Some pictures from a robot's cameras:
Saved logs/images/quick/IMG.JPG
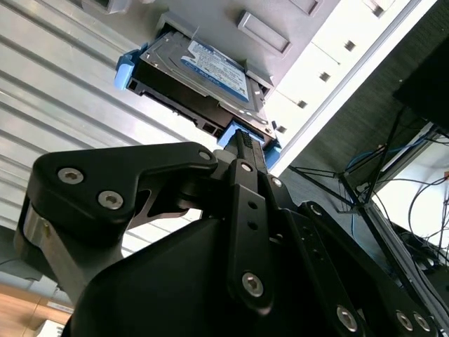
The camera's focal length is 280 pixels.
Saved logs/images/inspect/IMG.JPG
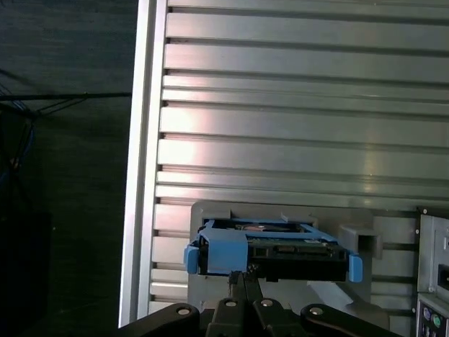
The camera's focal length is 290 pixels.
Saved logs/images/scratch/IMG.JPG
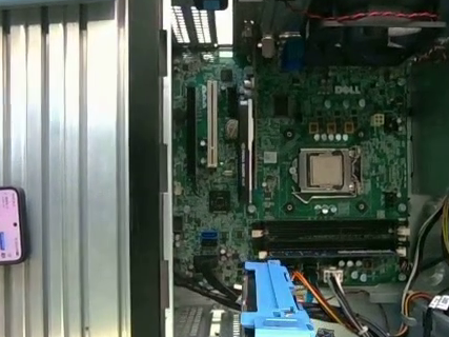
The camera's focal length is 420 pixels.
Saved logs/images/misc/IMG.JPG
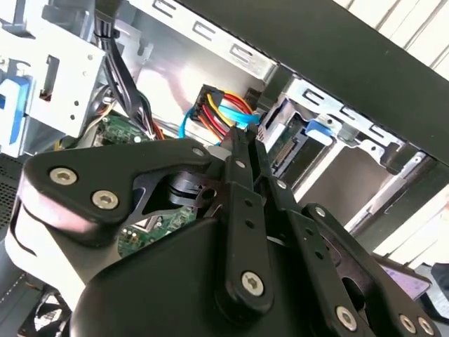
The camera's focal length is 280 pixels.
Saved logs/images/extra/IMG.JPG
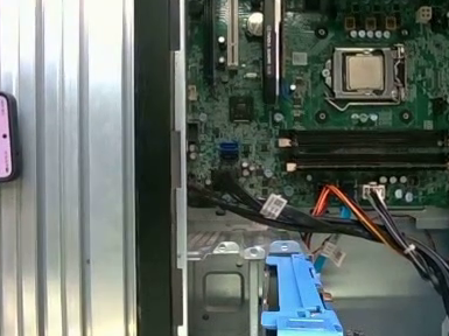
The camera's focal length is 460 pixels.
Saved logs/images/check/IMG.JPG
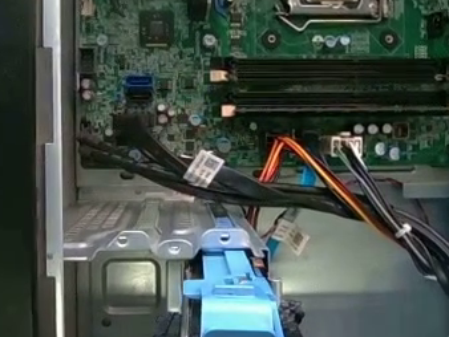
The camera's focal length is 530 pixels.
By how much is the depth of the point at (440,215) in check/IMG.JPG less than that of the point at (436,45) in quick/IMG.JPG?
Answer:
0.701 m.
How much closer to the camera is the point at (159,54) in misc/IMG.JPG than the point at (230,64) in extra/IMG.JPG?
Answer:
0.088 m.
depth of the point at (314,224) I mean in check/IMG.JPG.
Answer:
About 0.358 m.
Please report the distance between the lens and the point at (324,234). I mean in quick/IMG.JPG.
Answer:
About 0.101 m.
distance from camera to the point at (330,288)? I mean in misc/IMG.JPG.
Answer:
About 0.072 m.
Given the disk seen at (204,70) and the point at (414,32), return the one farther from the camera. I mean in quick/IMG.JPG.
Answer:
The point at (414,32).
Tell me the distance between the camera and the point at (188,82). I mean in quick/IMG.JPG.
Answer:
About 0.173 m.
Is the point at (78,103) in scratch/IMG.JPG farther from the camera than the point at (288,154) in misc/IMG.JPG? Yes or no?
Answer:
Yes.
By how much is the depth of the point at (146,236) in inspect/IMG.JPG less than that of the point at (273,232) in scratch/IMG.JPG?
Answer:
0.067 m.
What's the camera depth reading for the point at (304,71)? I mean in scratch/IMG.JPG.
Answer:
About 0.432 m.
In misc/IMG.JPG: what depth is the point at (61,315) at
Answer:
About 0.344 m.
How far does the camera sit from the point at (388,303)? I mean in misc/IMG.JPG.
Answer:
About 0.083 m.
